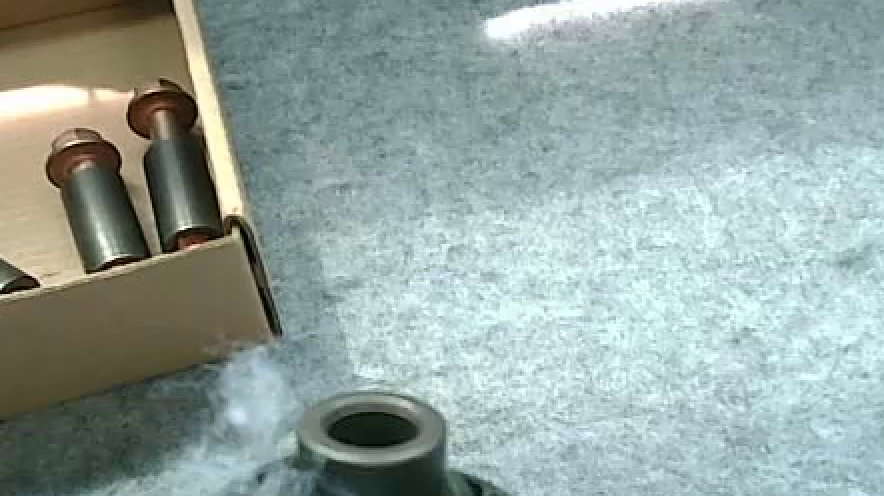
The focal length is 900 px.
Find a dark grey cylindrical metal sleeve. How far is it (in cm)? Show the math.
Location: (109, 237)
Endpoints: (71, 227), (131, 205)
Span in the image = sqrt((131 - 71)**2 + (227 - 205)**2) = 64 px
True span ~ 1.7 cm
Distance = focal length * true span / span in the image = 900 * 1.7 / 64 = 23.9 cm
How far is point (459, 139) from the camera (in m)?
0.277
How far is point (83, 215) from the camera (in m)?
0.243
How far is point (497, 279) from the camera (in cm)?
25.0
